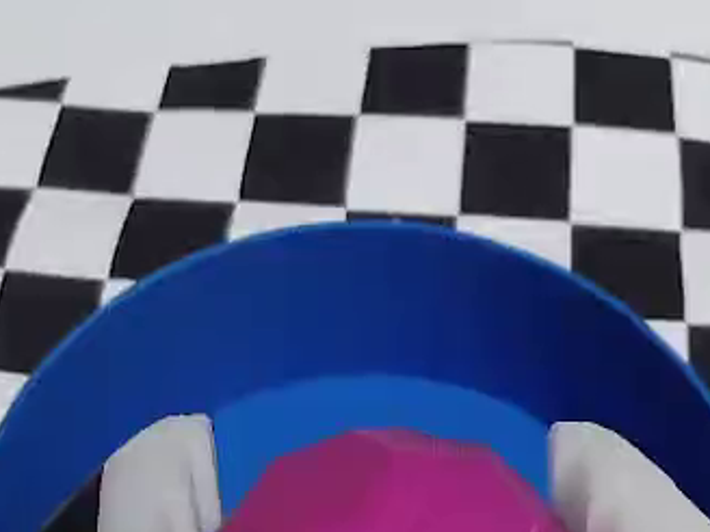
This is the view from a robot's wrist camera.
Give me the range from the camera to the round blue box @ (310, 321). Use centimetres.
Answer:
About 18.0 centimetres
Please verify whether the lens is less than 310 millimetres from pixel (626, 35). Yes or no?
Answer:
Yes
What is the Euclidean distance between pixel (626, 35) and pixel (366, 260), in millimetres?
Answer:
About 95 millimetres
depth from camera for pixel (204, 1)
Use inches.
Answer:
About 9.6 inches
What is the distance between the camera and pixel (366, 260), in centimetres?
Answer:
About 16.8 centimetres
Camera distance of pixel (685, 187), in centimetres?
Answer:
About 21.1 centimetres
